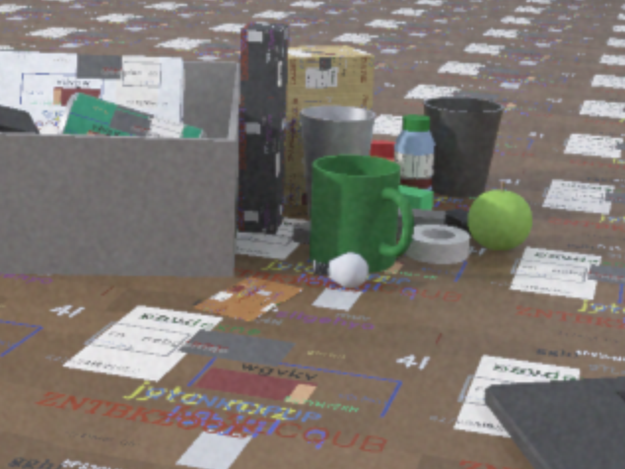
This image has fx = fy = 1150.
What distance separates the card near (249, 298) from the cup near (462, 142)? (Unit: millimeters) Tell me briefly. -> Roughly 393 mm.
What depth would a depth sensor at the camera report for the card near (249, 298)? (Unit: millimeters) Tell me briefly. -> That's 941 mm.
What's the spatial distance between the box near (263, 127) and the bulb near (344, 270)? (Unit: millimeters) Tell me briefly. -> Estimated: 191 mm.
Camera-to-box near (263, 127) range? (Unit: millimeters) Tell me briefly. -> The depth is 1078 mm.
